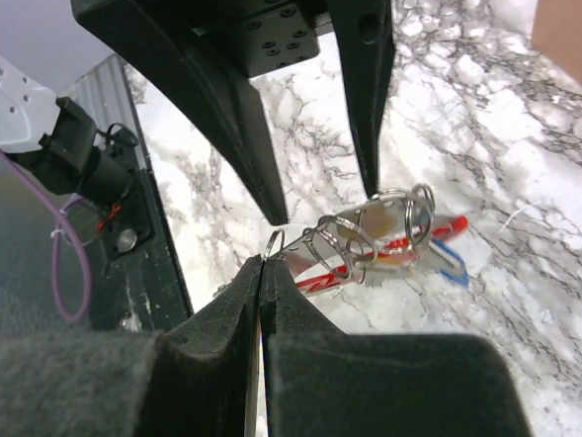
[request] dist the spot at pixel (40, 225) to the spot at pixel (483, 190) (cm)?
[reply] About 57.8 cm, straight-line.
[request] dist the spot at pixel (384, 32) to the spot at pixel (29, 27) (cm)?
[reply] About 66.2 cm, straight-line.
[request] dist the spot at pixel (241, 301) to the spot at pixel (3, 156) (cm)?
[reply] About 41.1 cm, straight-line.
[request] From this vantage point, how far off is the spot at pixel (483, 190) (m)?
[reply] About 0.339 m from the camera.
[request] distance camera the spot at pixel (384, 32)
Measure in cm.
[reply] 13.5 cm or so.
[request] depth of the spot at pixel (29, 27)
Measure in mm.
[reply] I'd estimate 580 mm.
